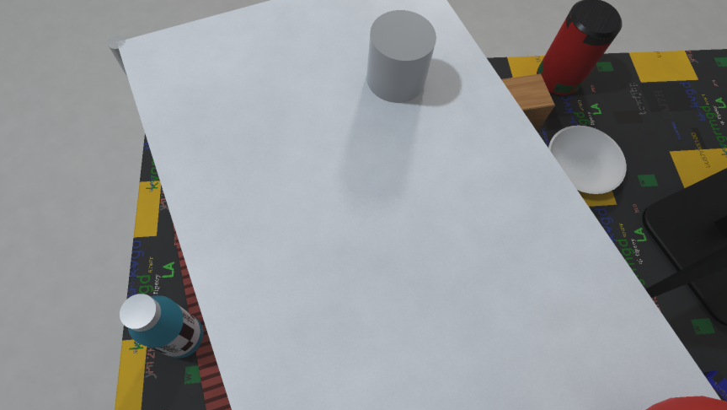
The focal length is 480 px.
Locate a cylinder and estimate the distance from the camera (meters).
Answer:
(399,55), 0.252 meters

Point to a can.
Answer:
[579, 45]

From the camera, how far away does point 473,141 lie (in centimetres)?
27.4

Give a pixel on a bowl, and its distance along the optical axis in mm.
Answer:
[589,159], 650 mm

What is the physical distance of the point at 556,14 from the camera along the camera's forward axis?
78.21 inches

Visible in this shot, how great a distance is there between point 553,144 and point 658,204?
152 millimetres

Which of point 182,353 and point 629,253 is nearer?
point 182,353

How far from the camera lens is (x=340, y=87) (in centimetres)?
28.6

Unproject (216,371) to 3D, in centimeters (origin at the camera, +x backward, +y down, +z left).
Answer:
(-51.6, 17.9, 15.8)

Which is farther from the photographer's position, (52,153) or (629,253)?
(52,153)

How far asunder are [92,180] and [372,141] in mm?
1572

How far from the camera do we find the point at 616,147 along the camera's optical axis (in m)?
0.641

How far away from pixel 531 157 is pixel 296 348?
16.6 centimetres

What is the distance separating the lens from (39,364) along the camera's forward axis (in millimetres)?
1329

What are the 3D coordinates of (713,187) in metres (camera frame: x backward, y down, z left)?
(-0.634, -0.023, -0.466)

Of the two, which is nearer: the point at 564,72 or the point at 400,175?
the point at 400,175

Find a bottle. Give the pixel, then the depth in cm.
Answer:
(162, 325), 43.1 cm

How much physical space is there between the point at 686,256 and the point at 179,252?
62.0 cm

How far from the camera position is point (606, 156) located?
648mm

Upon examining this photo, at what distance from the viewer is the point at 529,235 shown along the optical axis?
25.1cm

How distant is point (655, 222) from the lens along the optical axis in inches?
23.96
